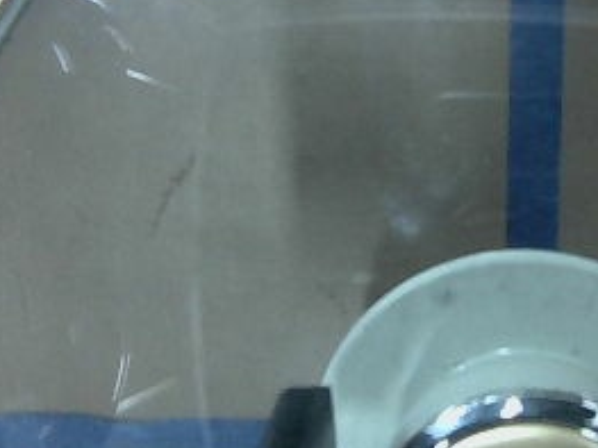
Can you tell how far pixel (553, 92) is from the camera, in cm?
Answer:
19.6
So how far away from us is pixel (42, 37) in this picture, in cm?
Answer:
20.9
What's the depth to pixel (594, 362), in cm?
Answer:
16.1
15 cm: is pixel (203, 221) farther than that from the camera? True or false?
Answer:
True
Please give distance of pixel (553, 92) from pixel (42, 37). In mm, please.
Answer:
97
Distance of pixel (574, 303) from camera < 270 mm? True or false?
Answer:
True
